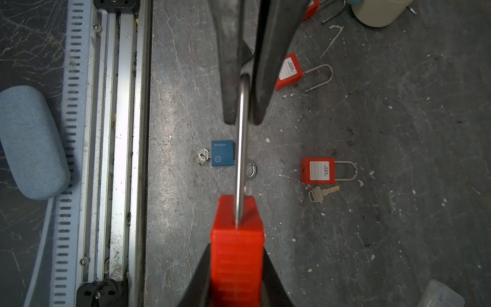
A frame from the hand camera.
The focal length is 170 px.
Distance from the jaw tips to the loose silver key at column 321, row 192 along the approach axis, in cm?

Only counting the approach direction, the loose silver key at column 321, row 192 is forward of the fingertip plane by 16.1 centimetres.

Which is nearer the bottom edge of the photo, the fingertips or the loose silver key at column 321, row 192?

The fingertips are closer to the bottom edge than the loose silver key at column 321, row 192.

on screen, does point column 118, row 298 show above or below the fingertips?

In the image, point column 118, row 298 is below the fingertips.

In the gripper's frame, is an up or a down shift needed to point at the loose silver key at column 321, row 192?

In the gripper frame, pointing straight at the loose silver key at column 321, row 192 requires the gripper to move down.

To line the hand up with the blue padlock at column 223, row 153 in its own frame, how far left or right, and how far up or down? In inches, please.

The alignment correction needed for the blue padlock at column 223, row 153 in the gripper's own frame is 0.6 inches left and 1.4 inches down.

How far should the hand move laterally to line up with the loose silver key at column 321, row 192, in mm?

Measured sideways from the fingers, the position of the loose silver key at column 321, row 192 is 144 millimetres right.

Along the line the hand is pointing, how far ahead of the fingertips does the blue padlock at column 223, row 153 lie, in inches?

Depth-wise, along the approach, the blue padlock at column 223, row 153 lies in front of the fingers by 7.0 inches.

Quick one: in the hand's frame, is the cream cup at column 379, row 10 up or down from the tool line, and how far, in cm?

The TCP, moving up or down in the gripper frame to center on the cream cup at column 379, row 10, needs to go 15.2 centimetres up.

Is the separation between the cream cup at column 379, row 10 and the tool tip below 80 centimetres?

Yep

